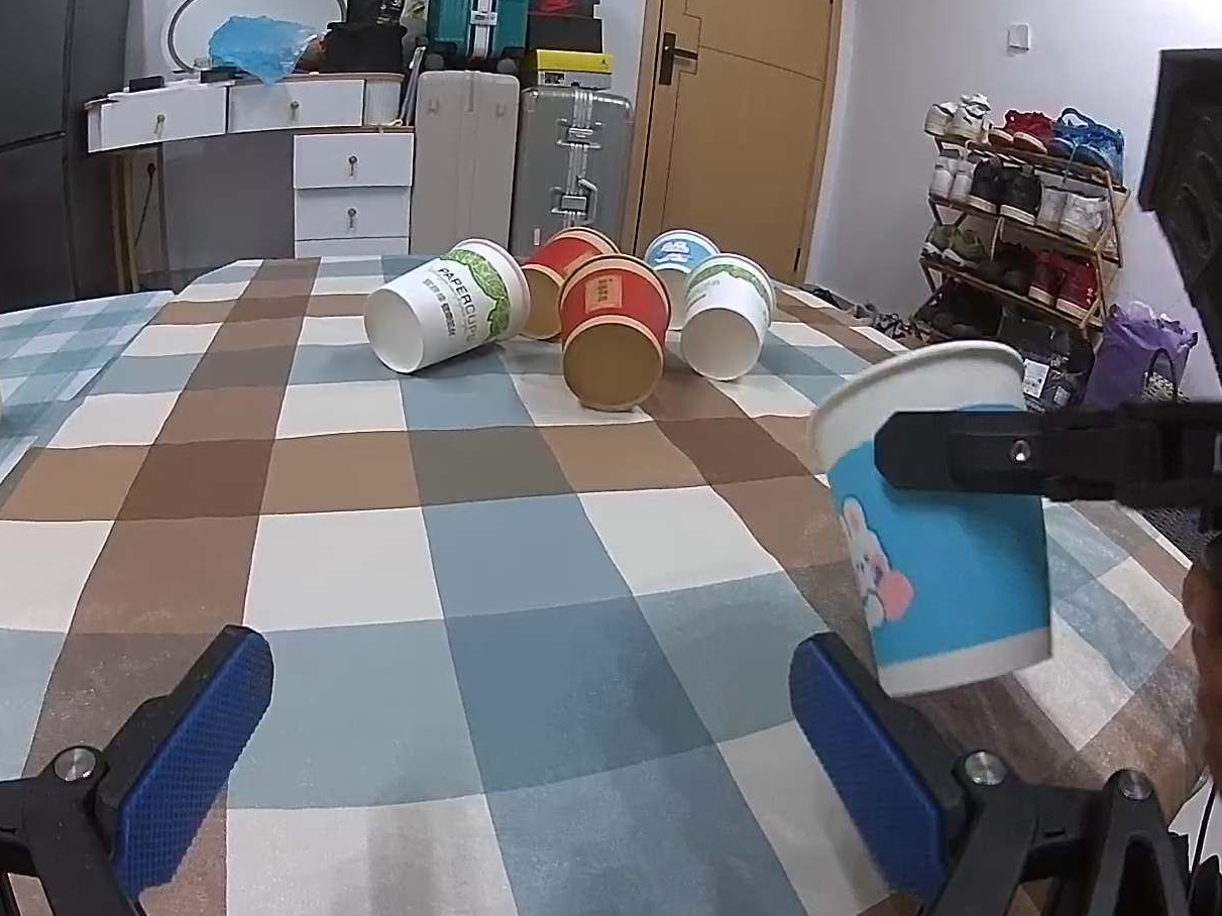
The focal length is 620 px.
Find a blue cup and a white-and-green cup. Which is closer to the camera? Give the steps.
Blue cup: at (951, 573), depth ≈ 12.6 cm
White-and-green cup: at (457, 304), depth ≈ 34.9 cm
Depths: 12.6 < 34.9
Closer to the camera: blue cup
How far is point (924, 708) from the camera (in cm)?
16.3
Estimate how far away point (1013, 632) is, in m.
0.12
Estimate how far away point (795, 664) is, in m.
0.11
